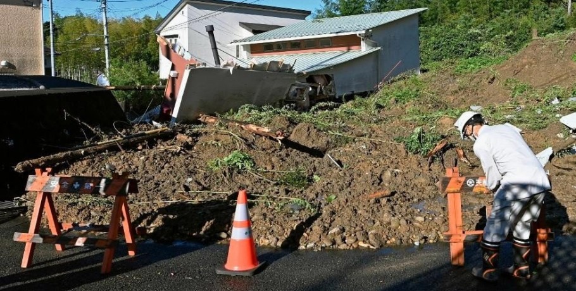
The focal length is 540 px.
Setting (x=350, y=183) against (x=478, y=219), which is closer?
(x=478, y=219)

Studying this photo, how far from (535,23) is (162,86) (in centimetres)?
2172

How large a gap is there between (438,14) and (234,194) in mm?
34804

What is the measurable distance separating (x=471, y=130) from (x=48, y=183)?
4.16 metres

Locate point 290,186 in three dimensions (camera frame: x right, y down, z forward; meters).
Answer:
(0.04, 0.59, 7.93)

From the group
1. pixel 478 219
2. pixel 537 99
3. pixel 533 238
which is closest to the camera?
pixel 533 238

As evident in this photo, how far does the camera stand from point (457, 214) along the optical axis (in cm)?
523

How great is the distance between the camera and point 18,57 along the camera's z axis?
42.9 ft

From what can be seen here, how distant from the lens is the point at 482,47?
26703 mm

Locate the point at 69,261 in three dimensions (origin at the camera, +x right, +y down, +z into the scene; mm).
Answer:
(-2268, 1204, 5645)

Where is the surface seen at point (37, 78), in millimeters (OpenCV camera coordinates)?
(-5335, -1437, 11602)

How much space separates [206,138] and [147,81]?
909 centimetres

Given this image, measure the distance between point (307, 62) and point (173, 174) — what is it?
12.0 metres

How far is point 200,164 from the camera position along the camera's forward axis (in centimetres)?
882

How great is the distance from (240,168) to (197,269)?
10.6ft

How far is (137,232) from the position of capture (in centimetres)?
637

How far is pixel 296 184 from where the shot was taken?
7.98m

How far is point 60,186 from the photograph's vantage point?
5.44m

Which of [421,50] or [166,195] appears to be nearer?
[166,195]

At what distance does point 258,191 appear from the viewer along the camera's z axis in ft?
25.0

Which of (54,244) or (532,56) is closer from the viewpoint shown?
(54,244)

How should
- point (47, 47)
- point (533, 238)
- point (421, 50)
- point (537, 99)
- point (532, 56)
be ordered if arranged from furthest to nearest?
point (47, 47) > point (421, 50) > point (532, 56) > point (537, 99) > point (533, 238)

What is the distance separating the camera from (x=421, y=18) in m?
39.2
